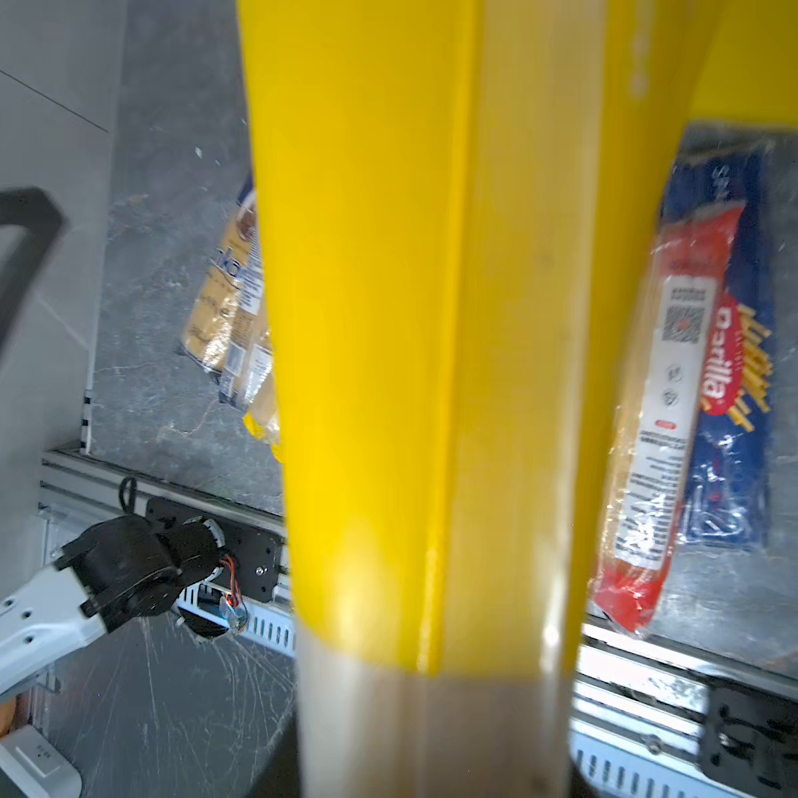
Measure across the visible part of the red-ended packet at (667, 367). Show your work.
Real size: about 28.7 cm
Edge pixels: (614, 621), (701, 207)
Size in pixels = sqrt((701 - 614)^2 + (621 - 207)^2) = 423 px
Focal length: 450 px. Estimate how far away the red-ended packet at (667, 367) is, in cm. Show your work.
Distance from the camera = focal length * real size / size in pixels = 450 * 28.7 / 423 = 30.5 cm
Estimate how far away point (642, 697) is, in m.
0.370
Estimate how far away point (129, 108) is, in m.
0.578
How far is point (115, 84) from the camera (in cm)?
64.7
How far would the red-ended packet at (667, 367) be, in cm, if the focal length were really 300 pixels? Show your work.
Distance from the camera = focal length * real size / size in pixels = 300 * 28.7 / 423 = 20.4 cm
